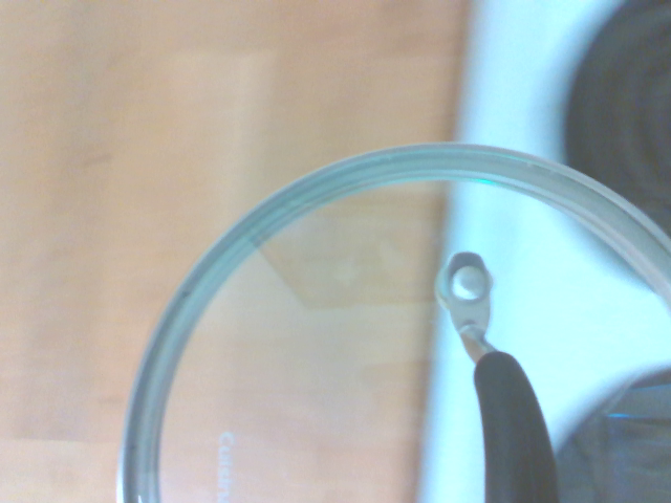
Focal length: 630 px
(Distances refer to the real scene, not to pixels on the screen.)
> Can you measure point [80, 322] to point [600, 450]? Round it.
27 centimeters
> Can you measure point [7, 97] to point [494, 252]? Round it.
27 centimeters
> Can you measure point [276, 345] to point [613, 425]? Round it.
18 centimeters
